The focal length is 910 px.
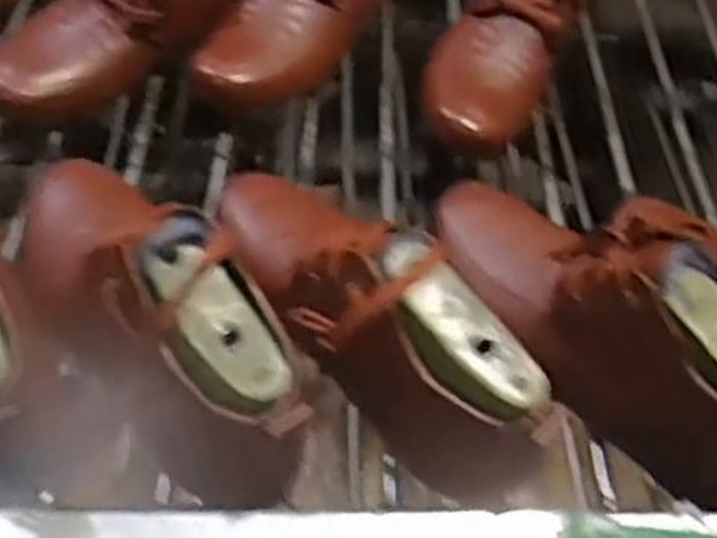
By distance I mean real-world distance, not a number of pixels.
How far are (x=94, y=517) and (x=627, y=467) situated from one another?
30.8 cm

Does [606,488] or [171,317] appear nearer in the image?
[171,317]

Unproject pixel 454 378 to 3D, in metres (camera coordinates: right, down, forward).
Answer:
(0.050, 0.057, 0.473)

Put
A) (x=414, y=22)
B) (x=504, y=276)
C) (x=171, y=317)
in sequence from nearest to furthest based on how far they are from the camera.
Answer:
1. (x=171, y=317)
2. (x=504, y=276)
3. (x=414, y=22)

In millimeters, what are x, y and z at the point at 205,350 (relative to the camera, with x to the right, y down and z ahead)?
(-77, 41, 467)

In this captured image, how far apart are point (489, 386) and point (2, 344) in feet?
0.815

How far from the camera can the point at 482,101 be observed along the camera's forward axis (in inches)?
27.60

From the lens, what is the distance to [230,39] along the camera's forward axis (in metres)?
0.750

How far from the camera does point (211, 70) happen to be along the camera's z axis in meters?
0.732

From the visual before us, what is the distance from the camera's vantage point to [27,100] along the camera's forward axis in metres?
0.696

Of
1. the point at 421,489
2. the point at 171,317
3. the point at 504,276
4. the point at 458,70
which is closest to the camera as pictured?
the point at 171,317

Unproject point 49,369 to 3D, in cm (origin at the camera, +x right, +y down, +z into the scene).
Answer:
(-18.3, 5.9, 55.4)

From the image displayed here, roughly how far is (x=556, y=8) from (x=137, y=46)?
0.336 m

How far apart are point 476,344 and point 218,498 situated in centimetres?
18.4

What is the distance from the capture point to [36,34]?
0.709 metres

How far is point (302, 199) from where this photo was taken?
2.023 feet

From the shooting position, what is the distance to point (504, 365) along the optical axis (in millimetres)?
470

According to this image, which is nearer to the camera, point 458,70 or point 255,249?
point 255,249

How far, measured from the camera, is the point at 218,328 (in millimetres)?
472

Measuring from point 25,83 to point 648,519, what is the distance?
0.532m

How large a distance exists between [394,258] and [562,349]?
133mm

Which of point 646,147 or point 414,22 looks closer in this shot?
point 414,22

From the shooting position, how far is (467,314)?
0.487 meters
